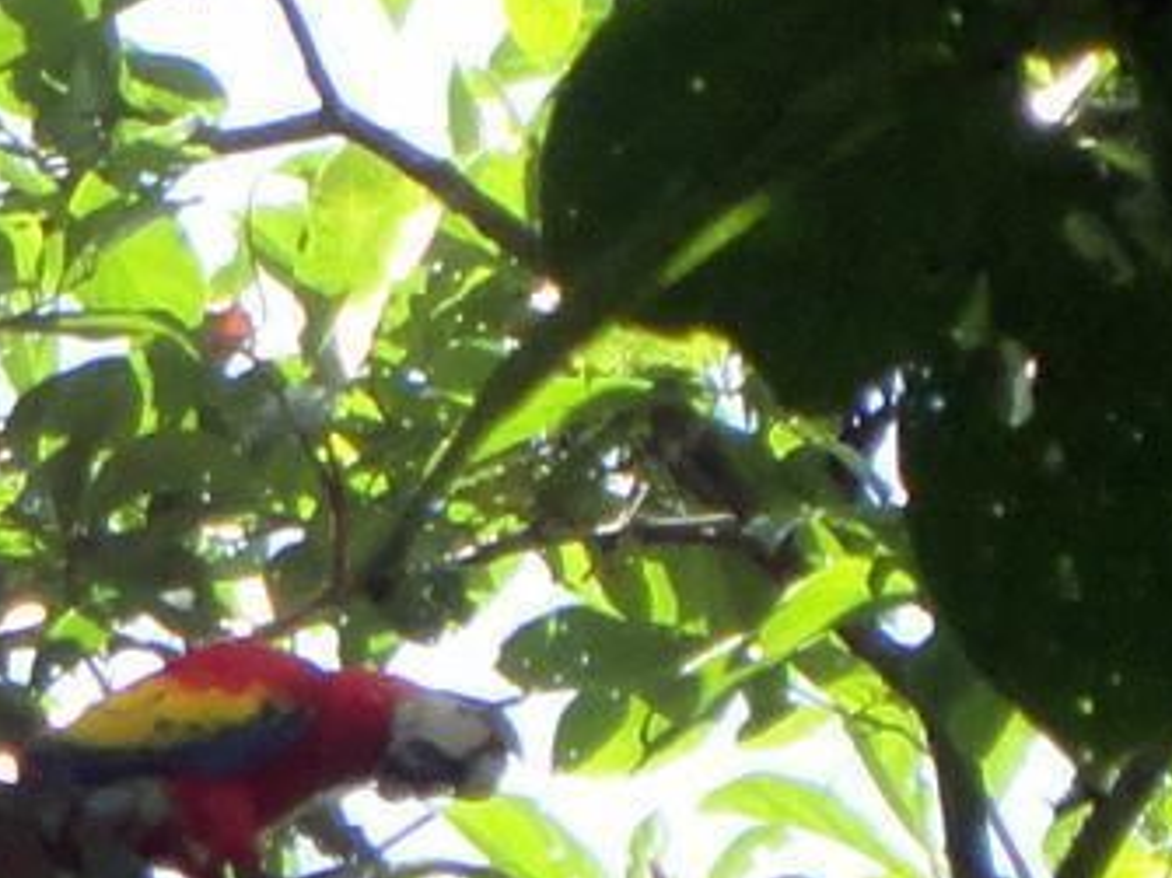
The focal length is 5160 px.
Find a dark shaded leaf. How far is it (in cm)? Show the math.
Pixel: (1082, 494)
Edge pixels: (1047, 222), (1117, 746)
Size in pixels = √((1117 − 1047)² + (746 − 222)²) = 529 px
True size ≈ 18.0 cm
Depth = focal length × true size ÷ size in pixels = 5160 × 18.0 ÷ 529 = 175.6 cm
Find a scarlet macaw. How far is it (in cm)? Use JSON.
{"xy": [99, 767], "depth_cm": 353.2}
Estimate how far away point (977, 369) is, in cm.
175.5
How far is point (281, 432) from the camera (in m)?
3.119
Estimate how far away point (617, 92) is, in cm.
171.8
